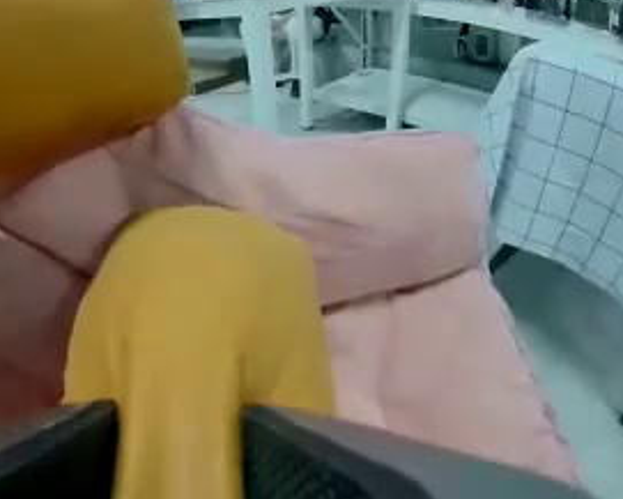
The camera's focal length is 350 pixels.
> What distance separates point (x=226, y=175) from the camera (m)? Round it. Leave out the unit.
0.32
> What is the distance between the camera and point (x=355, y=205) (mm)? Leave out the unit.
349
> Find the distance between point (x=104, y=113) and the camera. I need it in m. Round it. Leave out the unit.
0.20
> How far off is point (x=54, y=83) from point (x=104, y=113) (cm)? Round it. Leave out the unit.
5
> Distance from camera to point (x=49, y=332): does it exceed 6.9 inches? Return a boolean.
True
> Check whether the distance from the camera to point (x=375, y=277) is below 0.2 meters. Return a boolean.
False
